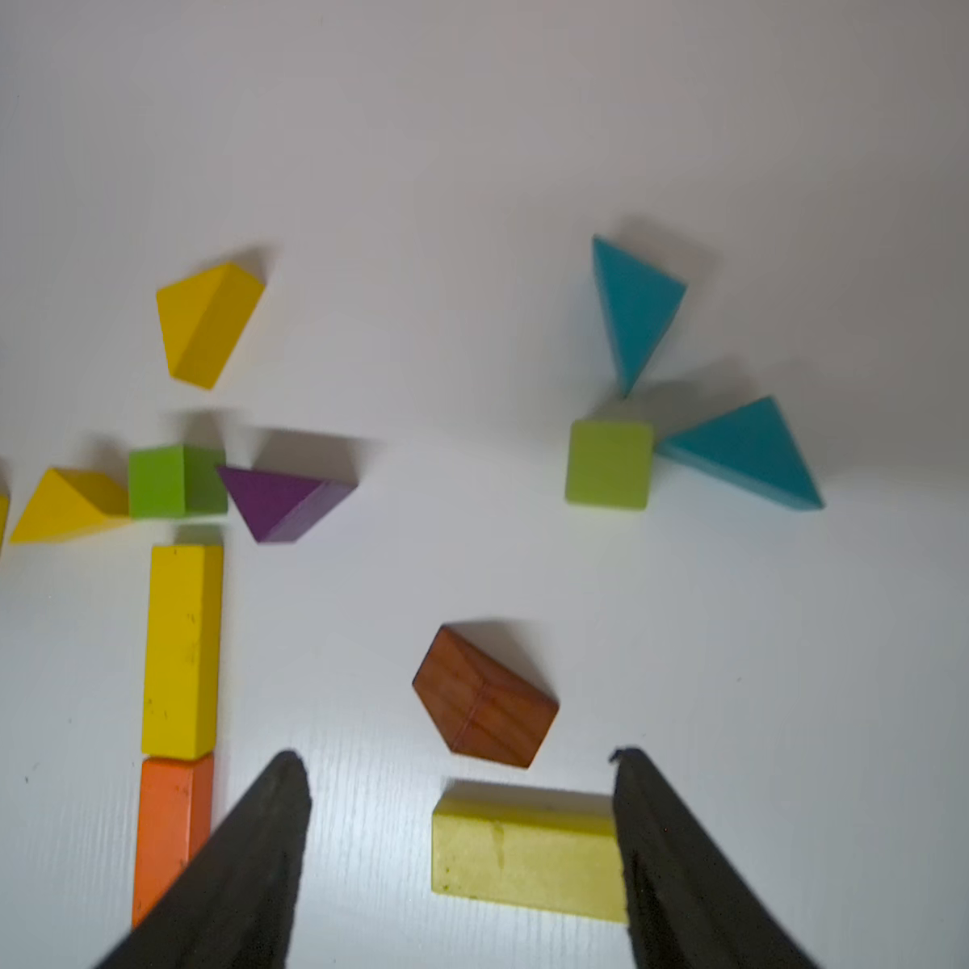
Input: The brown block at (490, 715) is on the left or the right of the end effector?
Output: right
Input: What is the current distance between the fingertips and the yellow bar at (183, 567) (mm)?
Output: 202 mm
Input: Is the gripper going to be short of the brown block at (490, 715) even after moving 62 mm in the direction it points? True or false?
Output: true
